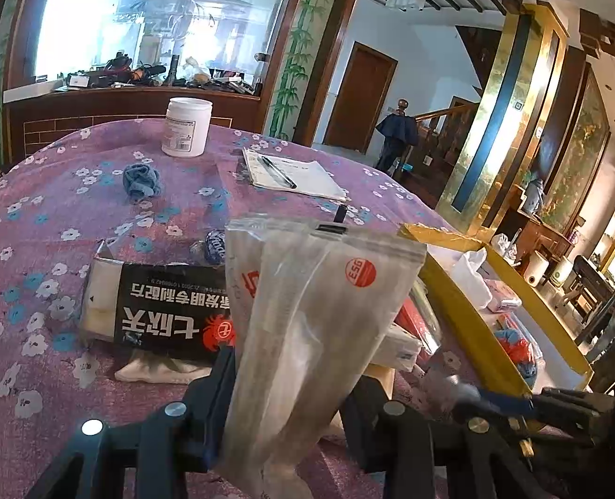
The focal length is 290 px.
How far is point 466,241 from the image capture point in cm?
45.6

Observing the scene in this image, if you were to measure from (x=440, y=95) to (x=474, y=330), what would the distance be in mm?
5736

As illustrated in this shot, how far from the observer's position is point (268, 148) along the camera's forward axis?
665mm

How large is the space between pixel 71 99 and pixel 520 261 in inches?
161.94

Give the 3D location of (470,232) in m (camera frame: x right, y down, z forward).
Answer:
(1.304, -0.166, 2.050)

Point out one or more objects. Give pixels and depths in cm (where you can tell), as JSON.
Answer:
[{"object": "clear plastic pouch", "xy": [314, 318]}, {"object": "blue rag", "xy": [141, 180], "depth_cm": 30.0}, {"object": "pen", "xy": [278, 171], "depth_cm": 52.3}, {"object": "white jar", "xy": [188, 126], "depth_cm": 45.3}, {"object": "tray", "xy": [464, 309], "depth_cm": 26.5}, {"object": "purple flowered tablecloth", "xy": [27, 253]}]

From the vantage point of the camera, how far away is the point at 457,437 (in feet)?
0.21

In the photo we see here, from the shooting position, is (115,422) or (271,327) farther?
(115,422)

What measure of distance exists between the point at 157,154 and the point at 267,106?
822 mm

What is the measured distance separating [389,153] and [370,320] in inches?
134.31

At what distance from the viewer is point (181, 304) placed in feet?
0.49

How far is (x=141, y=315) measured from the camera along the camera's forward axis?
0.14 m

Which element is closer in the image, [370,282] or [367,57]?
[370,282]

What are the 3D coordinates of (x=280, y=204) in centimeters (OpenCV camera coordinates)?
(-3.8, -6.6, 41.2)

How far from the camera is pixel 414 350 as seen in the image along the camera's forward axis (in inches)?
6.75

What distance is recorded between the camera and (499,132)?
1.71 m

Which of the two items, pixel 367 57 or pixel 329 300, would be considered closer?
pixel 329 300

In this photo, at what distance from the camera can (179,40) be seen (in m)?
0.93
